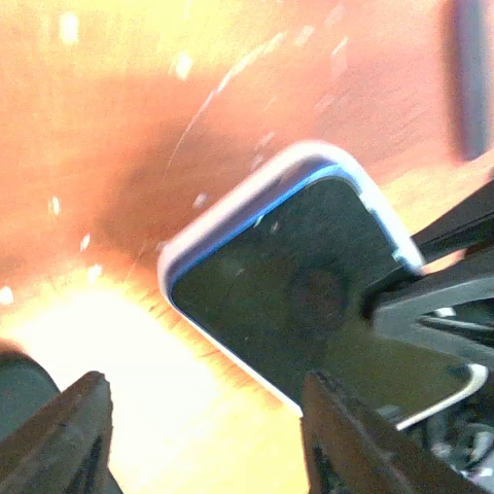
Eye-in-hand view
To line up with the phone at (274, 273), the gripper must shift right.
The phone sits 5 inches from the camera.
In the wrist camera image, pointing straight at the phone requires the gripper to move up.
